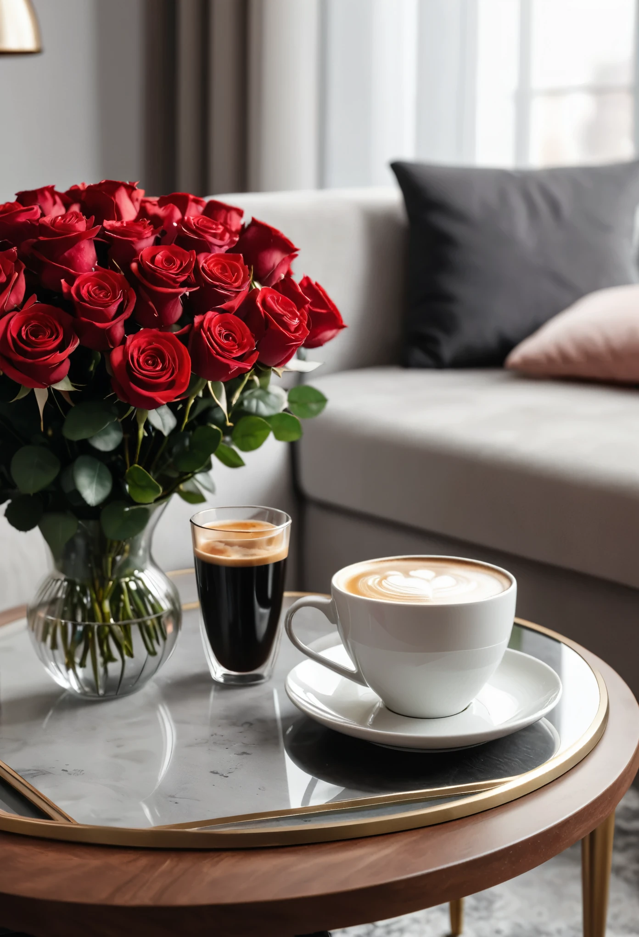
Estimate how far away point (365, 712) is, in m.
0.701
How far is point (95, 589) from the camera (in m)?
0.758
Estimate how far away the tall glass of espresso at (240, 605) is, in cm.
78.5
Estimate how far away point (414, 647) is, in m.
0.661
